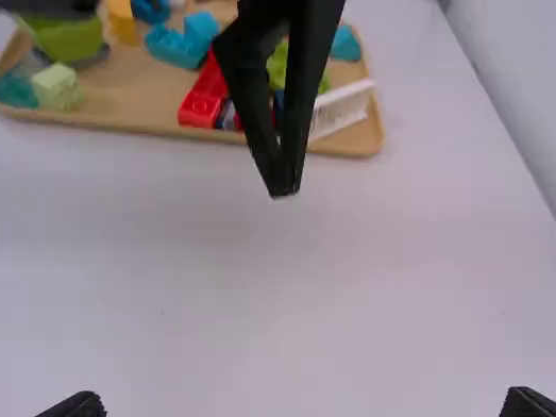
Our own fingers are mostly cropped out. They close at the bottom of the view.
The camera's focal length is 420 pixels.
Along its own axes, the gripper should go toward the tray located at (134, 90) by 0.17 metres left and 0.04 metres up.
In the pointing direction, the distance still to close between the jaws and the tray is 0.38 metres.
